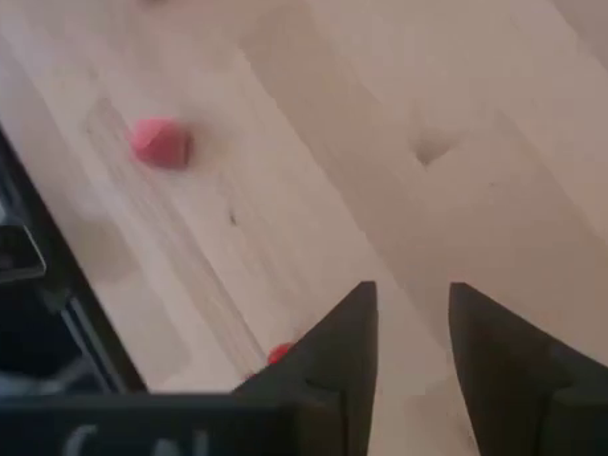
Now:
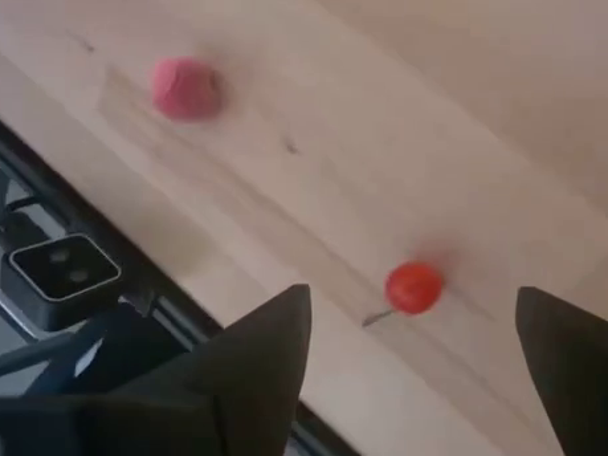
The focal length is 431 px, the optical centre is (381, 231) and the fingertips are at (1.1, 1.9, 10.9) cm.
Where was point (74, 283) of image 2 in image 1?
out of view
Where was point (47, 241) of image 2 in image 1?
out of view
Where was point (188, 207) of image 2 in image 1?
[129, 232]
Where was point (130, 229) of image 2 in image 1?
[66, 228]
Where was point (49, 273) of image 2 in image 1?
out of view
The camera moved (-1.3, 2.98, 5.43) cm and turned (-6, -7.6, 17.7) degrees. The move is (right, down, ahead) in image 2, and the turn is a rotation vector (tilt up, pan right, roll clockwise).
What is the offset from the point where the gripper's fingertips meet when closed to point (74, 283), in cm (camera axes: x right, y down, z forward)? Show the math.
Same point in image 1: out of view, so can't triangulate
Depth: about 24.4 cm
Right of the camera: about -17.6 cm
Down from the camera: about 3.0 cm
From the fingertips = (right, down, depth) - fingertips = (-17.6, 3.0, 24.4) - (1.1, 1.9, 10.9) = (-18.7, 1.1, 13.5) cm
Between the fingers? no
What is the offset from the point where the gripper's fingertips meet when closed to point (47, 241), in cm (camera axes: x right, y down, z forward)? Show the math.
Same point in image 1: out of view, so can't triangulate
Depth: about 25.5 cm
Right of the camera: about -20.1 cm
Down from the camera: about 0.6 cm
From the fingertips = (right, down, depth) - fingertips = (-20.1, 0.6, 25.5) - (1.1, 1.9, 10.9) = (-21.2, -1.3, 14.6) cm
Between the fingers? no
